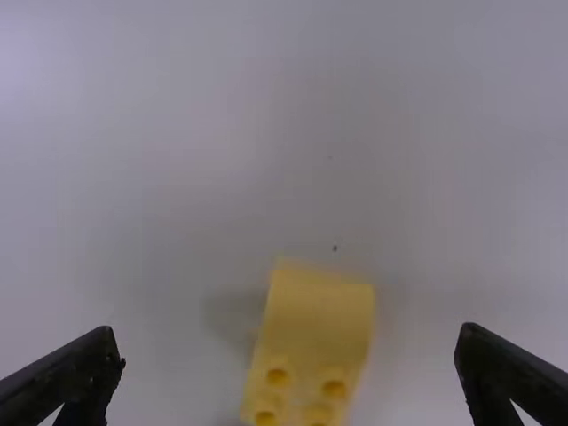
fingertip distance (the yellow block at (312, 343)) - 0.007 m.
